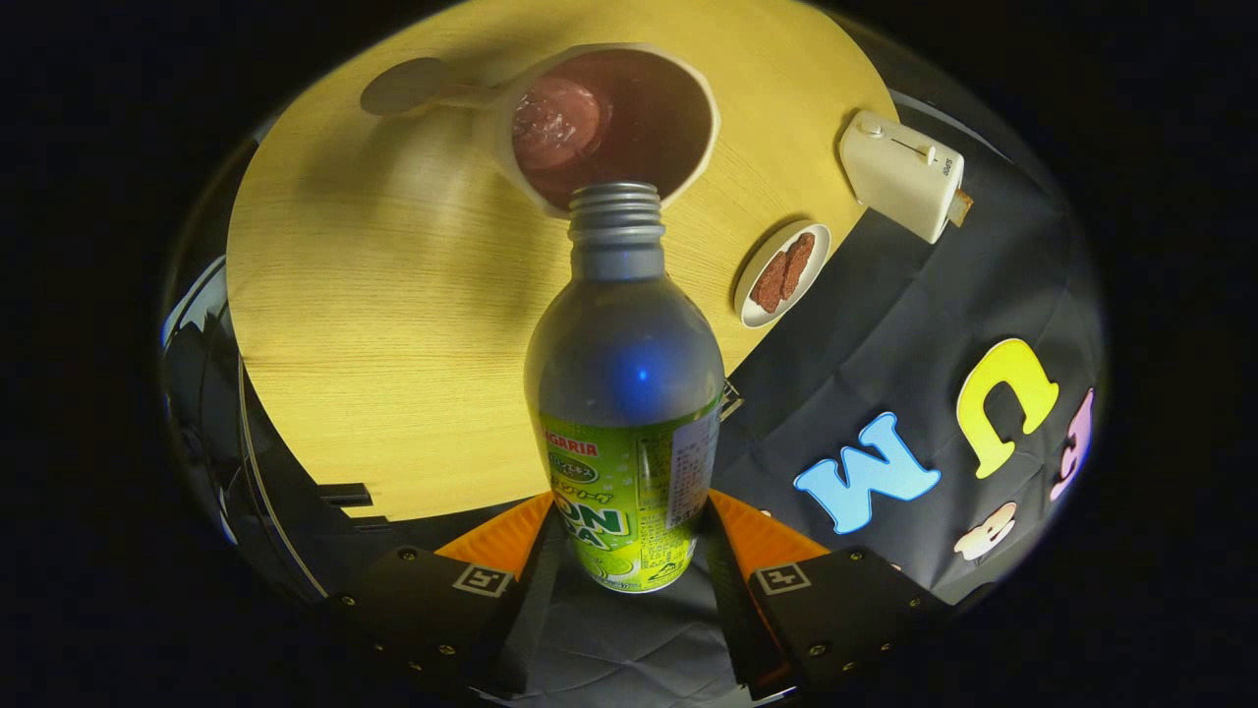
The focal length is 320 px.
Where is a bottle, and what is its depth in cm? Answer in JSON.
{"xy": [623, 394], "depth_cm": 7.7}
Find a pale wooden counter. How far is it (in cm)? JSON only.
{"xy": [374, 324], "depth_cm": 18.1}
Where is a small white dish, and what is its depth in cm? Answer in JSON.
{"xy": [781, 275], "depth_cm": 40.4}
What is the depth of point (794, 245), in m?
0.364
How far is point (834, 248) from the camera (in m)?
0.472
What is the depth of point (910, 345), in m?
0.488
